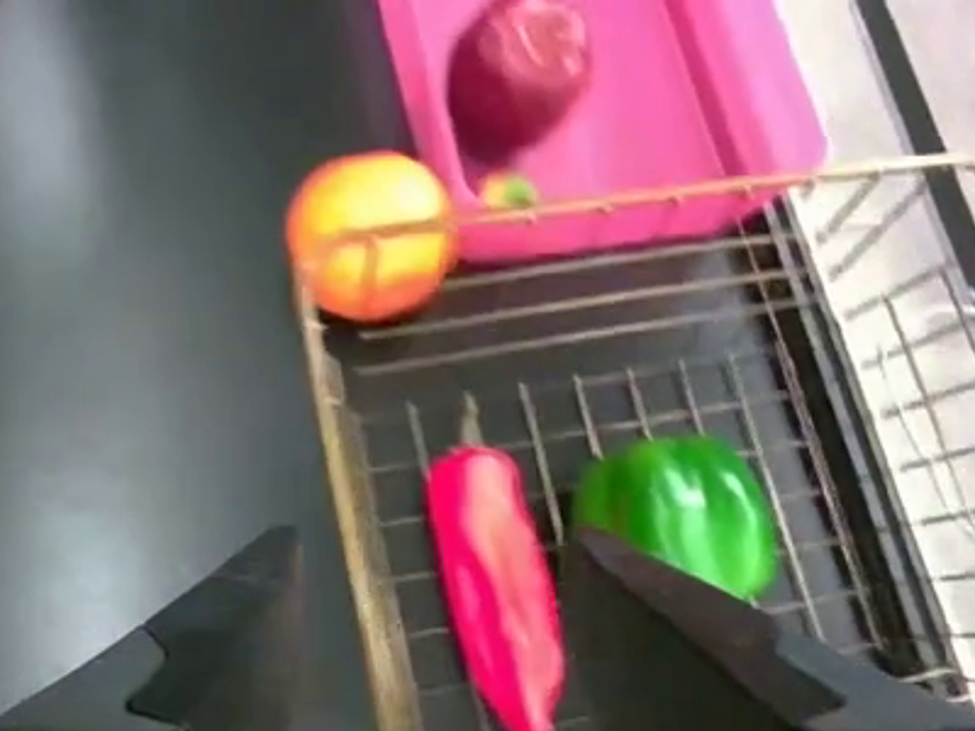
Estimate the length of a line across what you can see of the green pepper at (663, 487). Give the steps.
Physical span ≈ 7.6 cm
Edge pixels: (600, 458), (779, 541)
Apparent span = √((779 - 600)² + (541 - 458)²) = 197 px
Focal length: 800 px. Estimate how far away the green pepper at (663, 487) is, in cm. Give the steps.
Depth = focal length × physical span / apparent span = 800 × 7.6 / 197 = 30.9 cm
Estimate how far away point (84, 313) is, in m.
0.371
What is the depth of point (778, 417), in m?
0.405
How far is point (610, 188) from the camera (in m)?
0.427
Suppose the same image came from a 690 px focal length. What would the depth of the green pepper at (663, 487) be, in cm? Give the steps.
Depth = focal length × physical span / apparent span = 690 × 7.6 / 197 = 26.6 cm
